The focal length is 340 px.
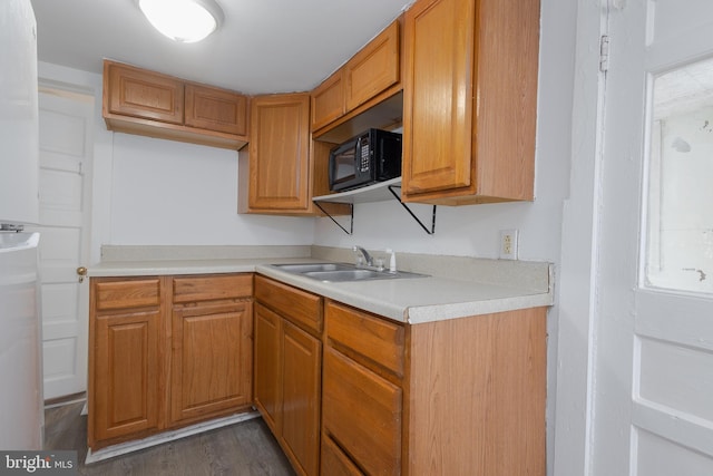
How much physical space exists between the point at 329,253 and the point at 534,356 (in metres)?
1.68

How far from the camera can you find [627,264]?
3.39 feet

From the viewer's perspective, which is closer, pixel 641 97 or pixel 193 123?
pixel 641 97

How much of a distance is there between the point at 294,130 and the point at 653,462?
2.28 m

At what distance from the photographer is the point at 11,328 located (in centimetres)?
51

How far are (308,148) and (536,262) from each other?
1575 mm

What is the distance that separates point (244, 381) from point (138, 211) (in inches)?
52.1

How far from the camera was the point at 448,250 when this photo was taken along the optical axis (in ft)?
5.28

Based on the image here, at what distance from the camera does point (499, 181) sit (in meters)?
1.18

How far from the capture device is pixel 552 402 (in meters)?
1.20

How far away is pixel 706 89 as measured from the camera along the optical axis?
0.92 meters

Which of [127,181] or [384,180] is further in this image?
[127,181]

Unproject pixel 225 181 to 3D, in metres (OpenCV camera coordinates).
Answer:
(-0.99, -0.43, 2.58)

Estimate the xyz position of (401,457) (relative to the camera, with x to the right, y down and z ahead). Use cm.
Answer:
(12, 59, 92)

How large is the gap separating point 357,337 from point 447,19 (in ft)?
3.74

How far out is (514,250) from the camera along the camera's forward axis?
1319 millimetres

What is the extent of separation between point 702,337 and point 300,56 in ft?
6.60

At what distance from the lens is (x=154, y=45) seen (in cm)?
180

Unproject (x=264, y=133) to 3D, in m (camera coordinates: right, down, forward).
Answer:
(-0.63, -0.72, 2.36)

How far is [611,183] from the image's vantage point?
108 cm

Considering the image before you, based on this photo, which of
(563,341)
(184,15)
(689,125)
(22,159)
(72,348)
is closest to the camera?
(22,159)

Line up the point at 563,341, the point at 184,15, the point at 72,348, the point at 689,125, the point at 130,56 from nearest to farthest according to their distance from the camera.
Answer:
the point at 689,125, the point at 563,341, the point at 184,15, the point at 130,56, the point at 72,348

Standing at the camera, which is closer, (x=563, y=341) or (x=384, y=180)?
(x=563, y=341)
